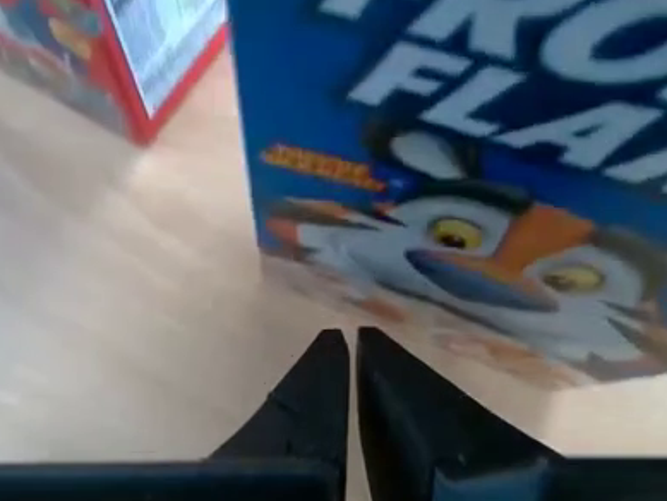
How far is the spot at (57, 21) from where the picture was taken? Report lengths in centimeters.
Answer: Around 9.9 cm.
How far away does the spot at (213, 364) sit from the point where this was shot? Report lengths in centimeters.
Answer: 12.1 cm.
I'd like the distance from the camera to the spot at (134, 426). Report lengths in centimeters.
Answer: The camera is 11.5 cm from the spot at (134, 426).
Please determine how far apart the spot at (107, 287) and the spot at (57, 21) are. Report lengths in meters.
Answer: It comes to 0.056 m.
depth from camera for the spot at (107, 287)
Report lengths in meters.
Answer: Its depth is about 0.124 m.
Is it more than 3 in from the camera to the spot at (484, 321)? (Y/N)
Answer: Y
